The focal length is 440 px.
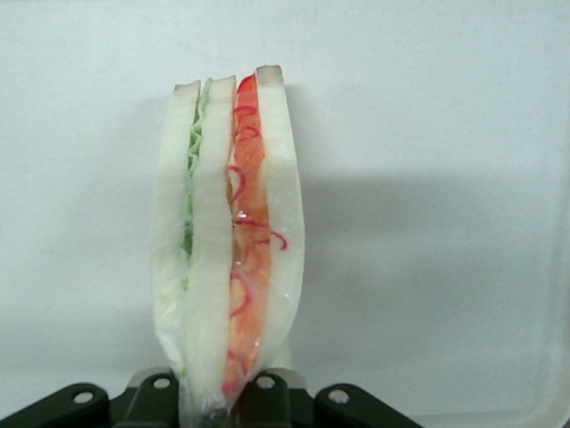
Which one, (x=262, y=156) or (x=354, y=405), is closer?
(x=354, y=405)

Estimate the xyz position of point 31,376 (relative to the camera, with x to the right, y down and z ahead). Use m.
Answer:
(-0.145, 0.093, 0.244)

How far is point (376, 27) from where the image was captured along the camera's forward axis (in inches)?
8.45

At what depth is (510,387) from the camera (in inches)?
10.56

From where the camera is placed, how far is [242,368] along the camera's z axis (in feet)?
0.389

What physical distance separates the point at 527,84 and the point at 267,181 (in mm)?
158

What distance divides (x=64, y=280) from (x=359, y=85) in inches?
7.34

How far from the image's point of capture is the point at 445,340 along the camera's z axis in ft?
0.845

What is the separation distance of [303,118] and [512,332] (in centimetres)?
17.1

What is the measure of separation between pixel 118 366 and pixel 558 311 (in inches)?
9.90

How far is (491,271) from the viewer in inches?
9.82

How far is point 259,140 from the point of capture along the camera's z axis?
16.3 centimetres

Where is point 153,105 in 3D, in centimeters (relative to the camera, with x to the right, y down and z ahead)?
(-6.5, -5.4, 21.5)

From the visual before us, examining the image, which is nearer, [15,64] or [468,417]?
[15,64]

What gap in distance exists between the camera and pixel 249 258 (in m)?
0.135

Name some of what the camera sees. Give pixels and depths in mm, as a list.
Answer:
- tray (461, 100): 226 mm
- sandwich (231, 259): 134 mm

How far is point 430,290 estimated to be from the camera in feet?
0.818

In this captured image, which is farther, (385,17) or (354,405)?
(385,17)
